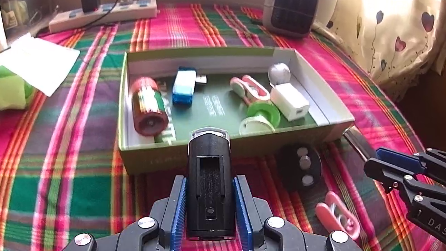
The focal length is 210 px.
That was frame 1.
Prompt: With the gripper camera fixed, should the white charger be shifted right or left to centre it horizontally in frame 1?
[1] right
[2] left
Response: 2

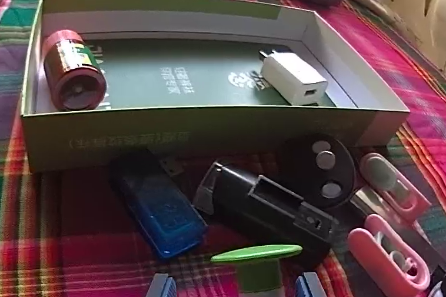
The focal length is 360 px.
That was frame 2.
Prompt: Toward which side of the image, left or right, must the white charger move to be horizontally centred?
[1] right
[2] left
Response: 2

